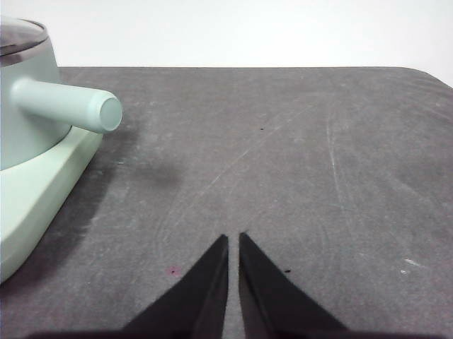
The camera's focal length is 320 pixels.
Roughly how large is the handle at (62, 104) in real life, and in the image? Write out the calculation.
Actual span ≈ 8.8 cm
Opposite edges: (12, 94), (122, 116)
Apparent span = √((122 − 12)² + (116 − 94)²) = 112 px
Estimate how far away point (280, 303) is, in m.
0.075
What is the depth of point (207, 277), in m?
0.088
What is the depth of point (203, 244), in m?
0.274
